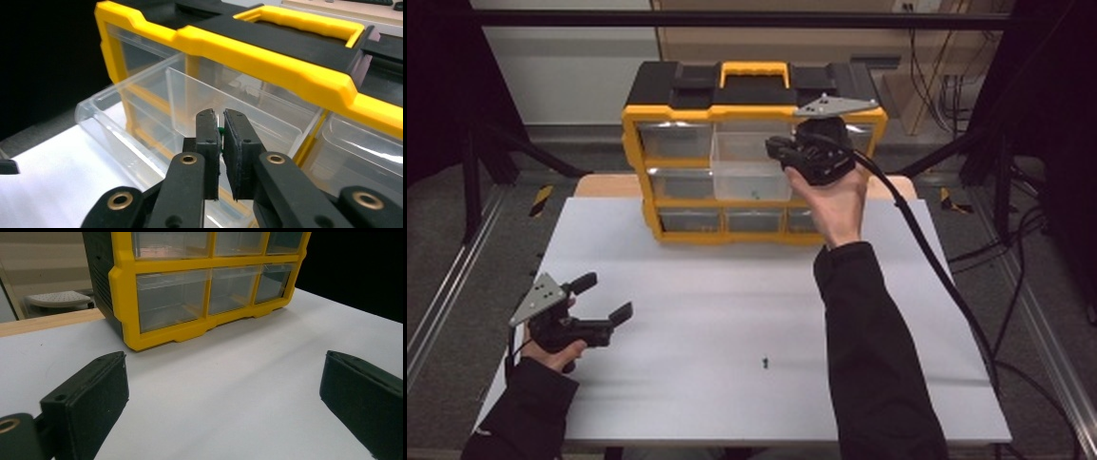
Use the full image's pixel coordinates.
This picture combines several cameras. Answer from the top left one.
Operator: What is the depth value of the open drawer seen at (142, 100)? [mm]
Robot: 173
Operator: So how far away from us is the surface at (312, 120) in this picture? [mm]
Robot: 122
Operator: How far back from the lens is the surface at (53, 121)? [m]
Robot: 1.362
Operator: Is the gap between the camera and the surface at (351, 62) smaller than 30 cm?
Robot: yes
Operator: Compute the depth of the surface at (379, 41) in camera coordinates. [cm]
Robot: 18.3
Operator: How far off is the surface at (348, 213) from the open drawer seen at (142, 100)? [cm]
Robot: 15.2
